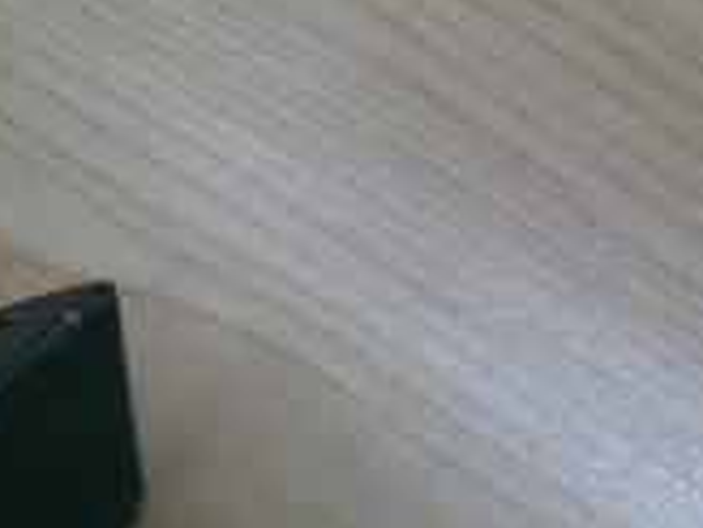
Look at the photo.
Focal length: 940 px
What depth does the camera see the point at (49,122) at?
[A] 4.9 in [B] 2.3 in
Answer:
[A] 4.9 in
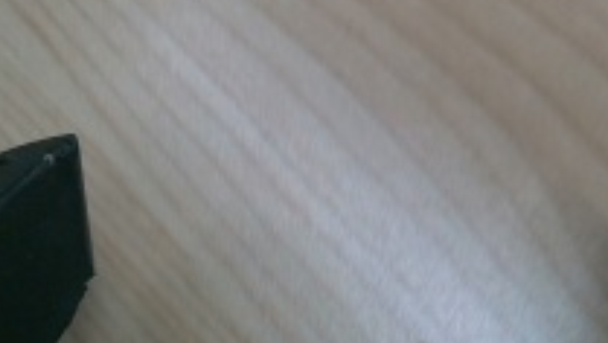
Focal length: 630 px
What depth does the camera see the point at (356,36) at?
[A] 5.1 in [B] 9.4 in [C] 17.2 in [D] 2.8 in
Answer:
[A] 5.1 in
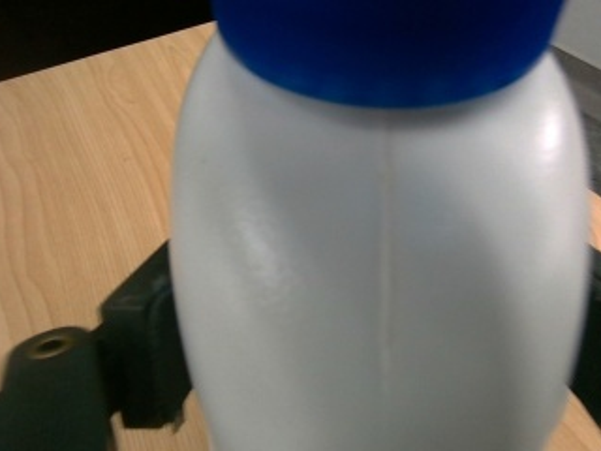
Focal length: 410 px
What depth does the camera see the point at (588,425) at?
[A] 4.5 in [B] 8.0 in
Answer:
[B] 8.0 in
